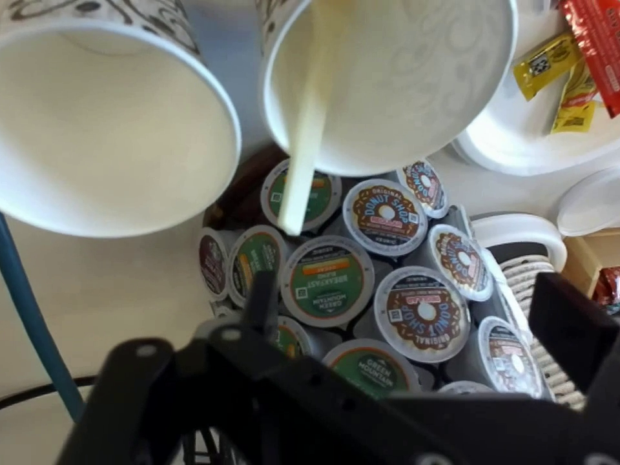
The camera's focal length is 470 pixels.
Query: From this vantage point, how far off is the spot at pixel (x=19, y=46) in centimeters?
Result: 16.7cm
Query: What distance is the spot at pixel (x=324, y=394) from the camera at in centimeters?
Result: 8.7cm
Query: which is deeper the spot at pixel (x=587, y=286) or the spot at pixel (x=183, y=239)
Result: the spot at pixel (x=587, y=286)
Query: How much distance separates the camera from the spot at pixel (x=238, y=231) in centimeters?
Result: 30.2cm
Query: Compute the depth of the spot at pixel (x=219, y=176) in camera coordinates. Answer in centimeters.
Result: 17.6cm
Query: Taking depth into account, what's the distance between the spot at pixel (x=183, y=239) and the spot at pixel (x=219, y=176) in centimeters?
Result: 20.7cm
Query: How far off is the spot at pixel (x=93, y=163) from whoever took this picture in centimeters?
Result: 18.7cm
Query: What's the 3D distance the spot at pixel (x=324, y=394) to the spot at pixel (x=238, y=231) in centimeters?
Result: 22.2cm
